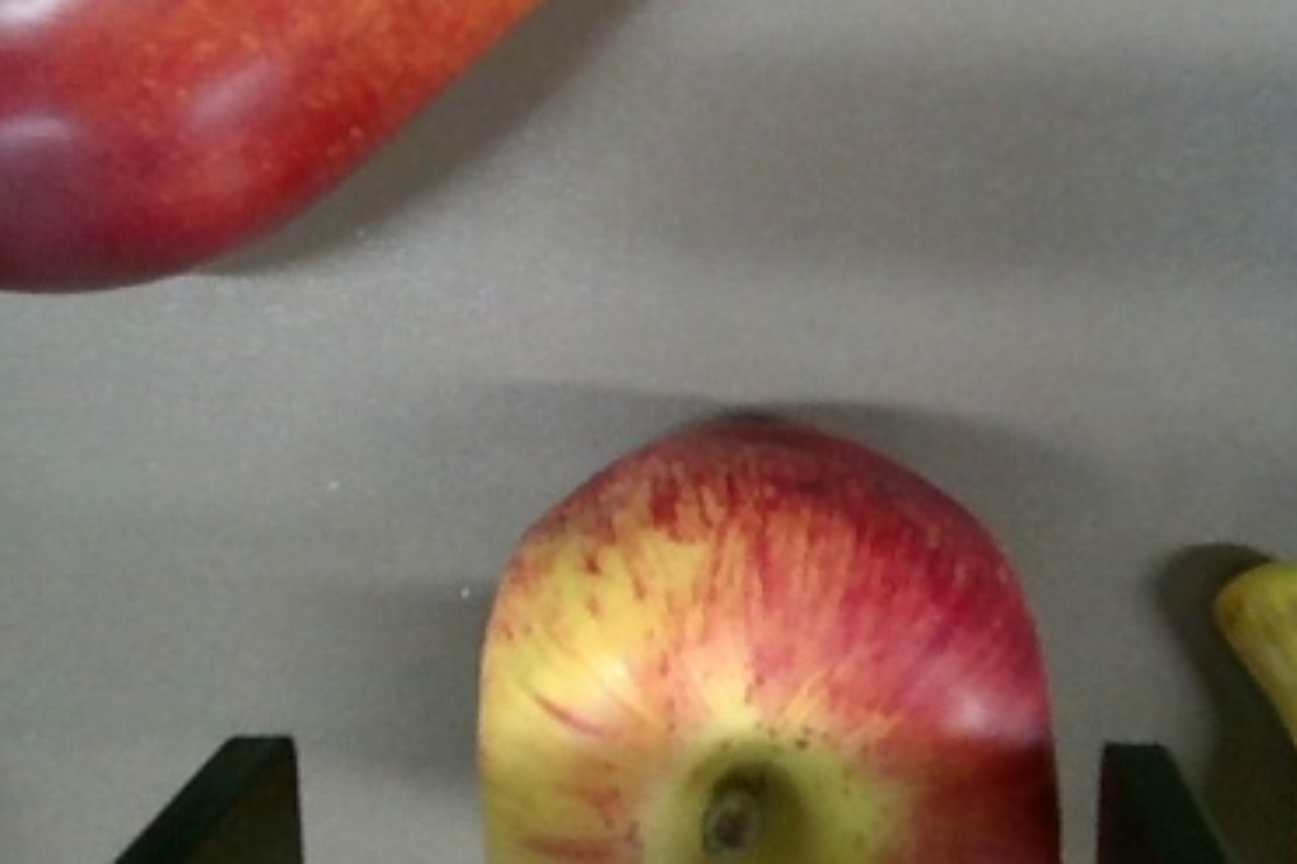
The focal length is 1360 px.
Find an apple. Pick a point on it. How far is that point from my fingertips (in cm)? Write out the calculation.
Where the fingertips would meet: at (698, 817), depth ≈ 16.4 cm
Apple: at (767, 708), depth ≈ 13.8 cm
Ahead = object depth - fingertip depth = 13.8 - 16.4 = -2.6 cm
Right of the fingertips ≈ 0.9 cm
Down from the fingertips ≈ -2.1 cm
Straight-line distance = √(ahead² + right² + down²) = √((-2.6)² + 0.9² + (-2.1)²) = 3.5 cm
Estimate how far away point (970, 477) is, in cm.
19.9
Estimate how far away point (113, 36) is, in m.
0.14
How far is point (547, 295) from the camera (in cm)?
19.6
